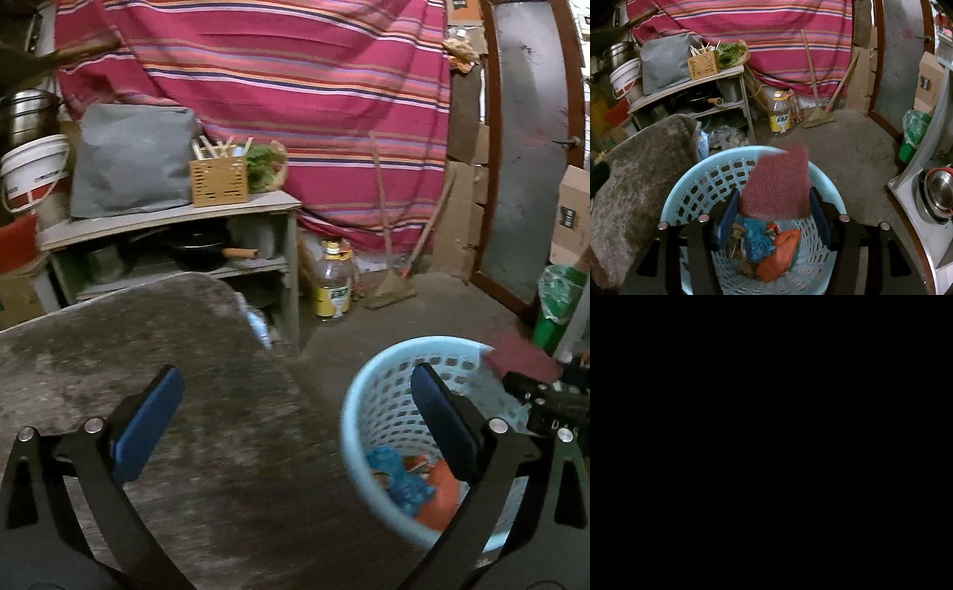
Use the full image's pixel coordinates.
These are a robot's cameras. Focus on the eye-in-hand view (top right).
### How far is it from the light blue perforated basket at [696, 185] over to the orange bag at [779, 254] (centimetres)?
About 22.8 centimetres

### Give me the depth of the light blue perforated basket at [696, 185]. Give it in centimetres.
About 21.9 centimetres

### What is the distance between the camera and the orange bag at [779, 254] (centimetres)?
About 25.9 centimetres

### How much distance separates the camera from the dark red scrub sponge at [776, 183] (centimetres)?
About 11.5 centimetres

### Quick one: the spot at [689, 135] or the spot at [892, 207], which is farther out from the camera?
The spot at [892, 207]

